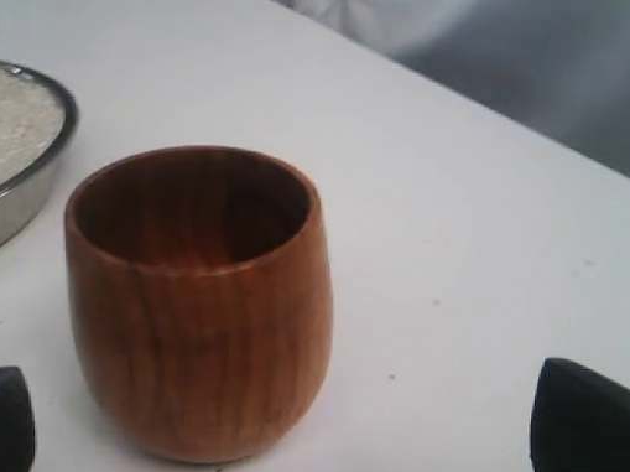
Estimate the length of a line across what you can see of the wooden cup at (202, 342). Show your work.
Physical size ~ 9.1 cm
Opposite edges: (191, 148), (210, 461)
Apparent size = sqrt((210 - 191)**2 + (461 - 148)**2) = 314 px
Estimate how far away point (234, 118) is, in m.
0.394
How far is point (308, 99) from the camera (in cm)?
42.2
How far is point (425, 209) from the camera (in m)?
0.310
